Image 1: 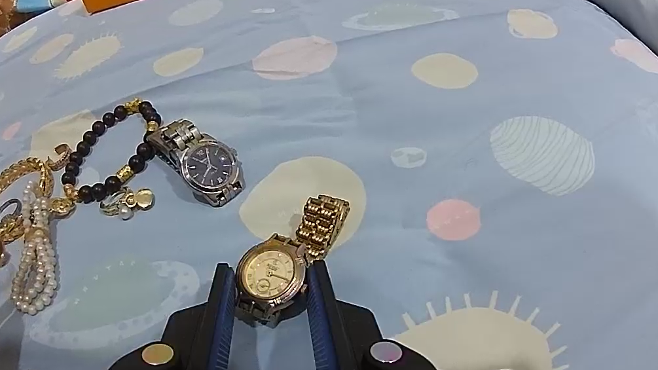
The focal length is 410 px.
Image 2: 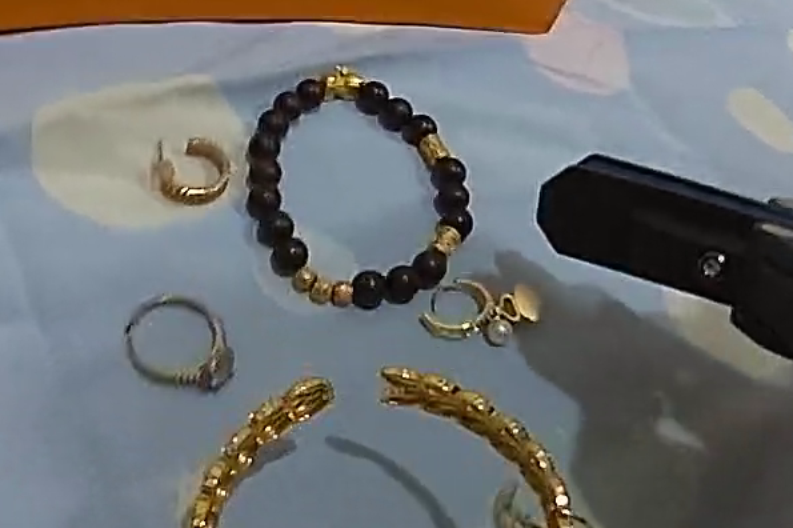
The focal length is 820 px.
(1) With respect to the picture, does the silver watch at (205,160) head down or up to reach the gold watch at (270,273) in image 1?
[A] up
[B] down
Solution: B
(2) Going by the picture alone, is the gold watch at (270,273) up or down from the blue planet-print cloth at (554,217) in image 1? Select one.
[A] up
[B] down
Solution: B
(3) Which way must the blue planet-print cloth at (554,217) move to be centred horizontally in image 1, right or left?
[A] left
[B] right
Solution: A
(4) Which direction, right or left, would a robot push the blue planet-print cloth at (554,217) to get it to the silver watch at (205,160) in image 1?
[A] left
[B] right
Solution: A
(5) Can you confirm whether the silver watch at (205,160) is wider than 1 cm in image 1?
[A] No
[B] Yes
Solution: B
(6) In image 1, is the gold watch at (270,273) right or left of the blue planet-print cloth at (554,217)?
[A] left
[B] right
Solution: A
